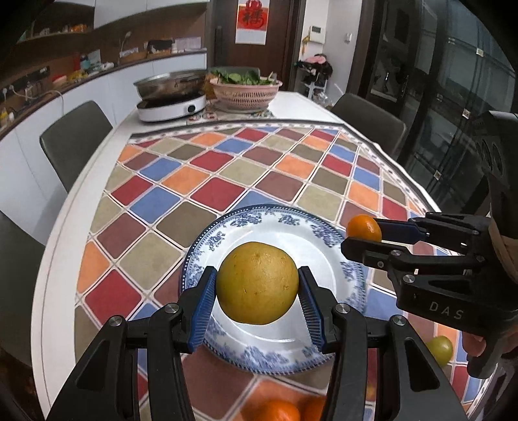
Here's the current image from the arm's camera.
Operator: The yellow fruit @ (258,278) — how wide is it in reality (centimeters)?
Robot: About 4.4 cm, judging by the image.
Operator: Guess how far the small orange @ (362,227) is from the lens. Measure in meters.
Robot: Looks like 0.140 m.
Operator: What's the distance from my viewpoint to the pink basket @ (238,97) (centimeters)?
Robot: Maybe 52.3 cm.
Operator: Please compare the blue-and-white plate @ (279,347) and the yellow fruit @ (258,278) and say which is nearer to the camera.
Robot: The yellow fruit is closer to the camera.
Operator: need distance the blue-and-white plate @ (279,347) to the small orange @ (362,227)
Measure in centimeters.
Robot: It's about 13.7 cm.
